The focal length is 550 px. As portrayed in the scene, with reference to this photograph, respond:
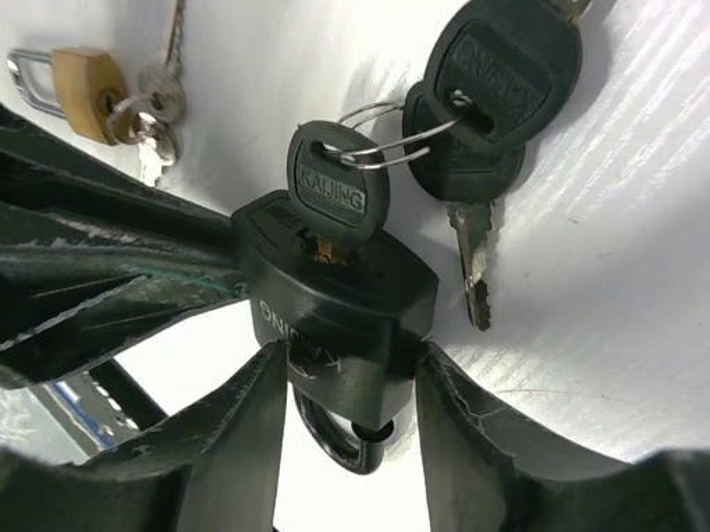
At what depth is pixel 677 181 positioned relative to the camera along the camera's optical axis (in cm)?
10.1

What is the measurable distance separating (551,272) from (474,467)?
0.210 ft

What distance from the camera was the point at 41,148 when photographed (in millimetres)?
143

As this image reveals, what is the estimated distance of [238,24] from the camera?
0.147 metres

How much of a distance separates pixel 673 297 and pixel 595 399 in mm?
34

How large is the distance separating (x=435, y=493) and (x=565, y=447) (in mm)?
36

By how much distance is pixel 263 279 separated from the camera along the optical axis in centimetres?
14.4

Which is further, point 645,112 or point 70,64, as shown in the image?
point 70,64

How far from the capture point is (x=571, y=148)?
0.110m

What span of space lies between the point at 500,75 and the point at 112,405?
32.2 cm

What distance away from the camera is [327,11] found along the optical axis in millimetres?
129

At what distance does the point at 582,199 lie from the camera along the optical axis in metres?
0.112

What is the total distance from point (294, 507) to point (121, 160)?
0.172 m

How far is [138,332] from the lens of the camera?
0.568 ft

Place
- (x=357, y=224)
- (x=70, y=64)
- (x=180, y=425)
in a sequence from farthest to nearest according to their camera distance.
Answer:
(x=70, y=64) > (x=357, y=224) > (x=180, y=425)

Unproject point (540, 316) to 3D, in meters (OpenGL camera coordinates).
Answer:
(0.045, -0.012, -0.130)

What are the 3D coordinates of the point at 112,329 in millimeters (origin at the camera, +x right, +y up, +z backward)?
(-77, -20, -172)

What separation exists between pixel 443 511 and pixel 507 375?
56mm

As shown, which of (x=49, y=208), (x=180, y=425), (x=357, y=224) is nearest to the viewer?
(x=180, y=425)

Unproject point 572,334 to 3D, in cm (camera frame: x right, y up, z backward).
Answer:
(5.1, -1.6, -12.7)

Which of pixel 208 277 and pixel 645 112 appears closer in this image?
pixel 645 112

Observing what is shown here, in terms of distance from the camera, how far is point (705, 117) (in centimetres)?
9.4

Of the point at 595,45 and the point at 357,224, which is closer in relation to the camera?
the point at 595,45
